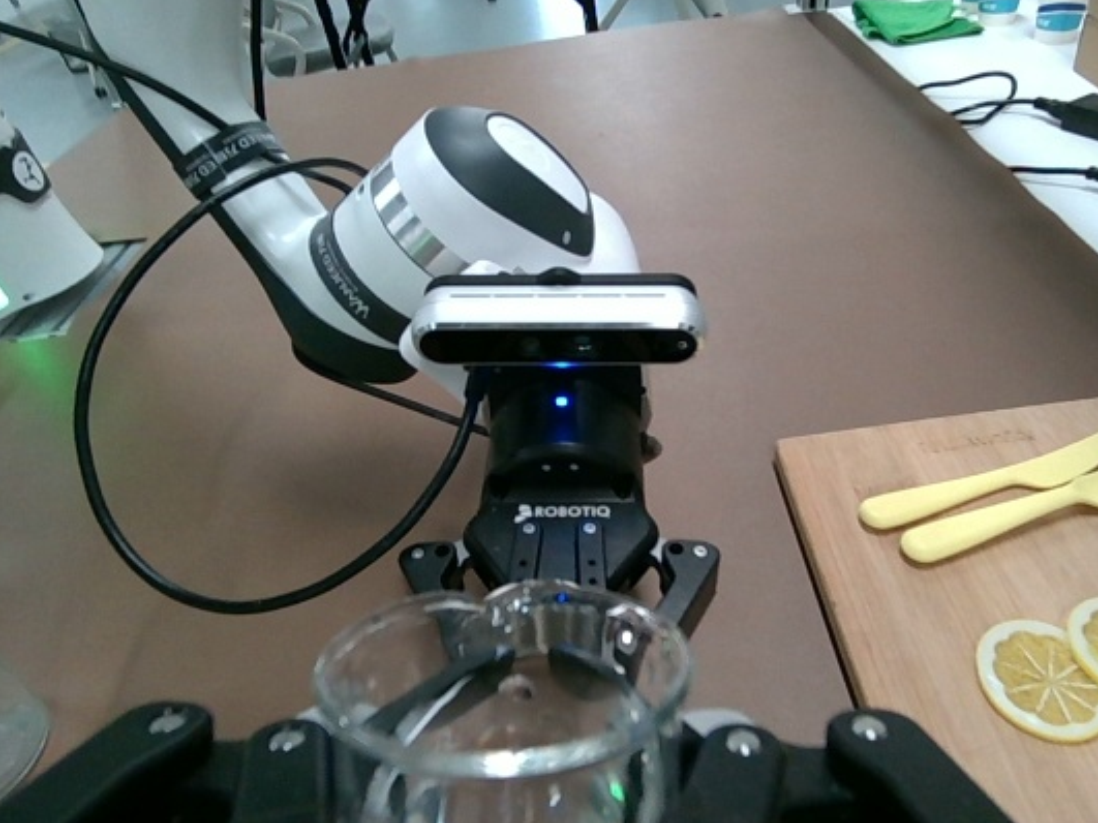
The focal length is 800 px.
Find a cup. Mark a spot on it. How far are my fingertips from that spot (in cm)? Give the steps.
Where the fingertips would meet: pixel (541, 671), depth ≈ 16.4 cm
Cup: pixel (503, 726), depth ≈ 12.9 cm
Forward = object depth − fingertip depth = 12.9 − 16.4 = -3.5 cm
Right of the fingertips ≈ -0.4 cm
Down from the fingertips ≈ -0.4 cm
Straight-line distance = √(forward² + right² + down²) = √((-3.5)² + (-0.4)² + (-0.4)²) = 3.5 cm
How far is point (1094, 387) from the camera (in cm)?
53.2
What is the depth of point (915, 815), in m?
0.092
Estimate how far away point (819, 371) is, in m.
0.581
